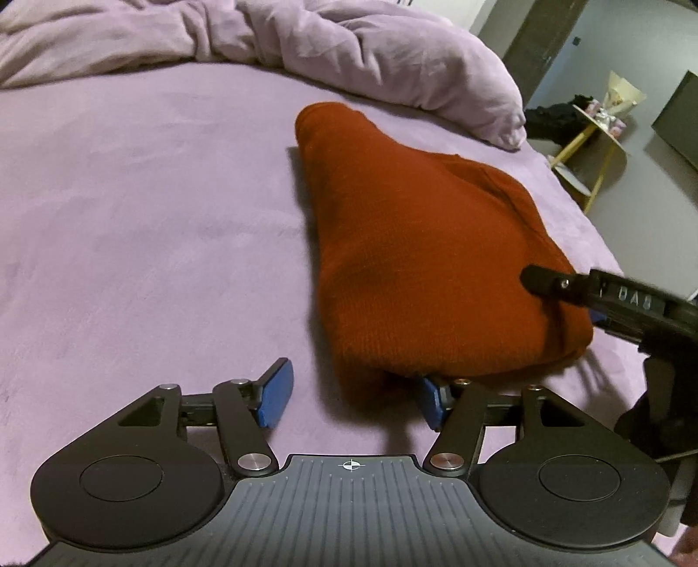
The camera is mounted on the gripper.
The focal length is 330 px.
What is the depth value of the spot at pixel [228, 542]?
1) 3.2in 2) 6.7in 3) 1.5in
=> 3
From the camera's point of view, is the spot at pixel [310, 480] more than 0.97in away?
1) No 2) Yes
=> 2
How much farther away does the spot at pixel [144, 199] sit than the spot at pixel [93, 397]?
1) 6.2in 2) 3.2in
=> 2
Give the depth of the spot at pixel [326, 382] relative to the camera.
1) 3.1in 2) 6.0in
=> 2
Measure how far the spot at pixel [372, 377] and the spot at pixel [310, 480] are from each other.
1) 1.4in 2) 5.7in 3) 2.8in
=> 3
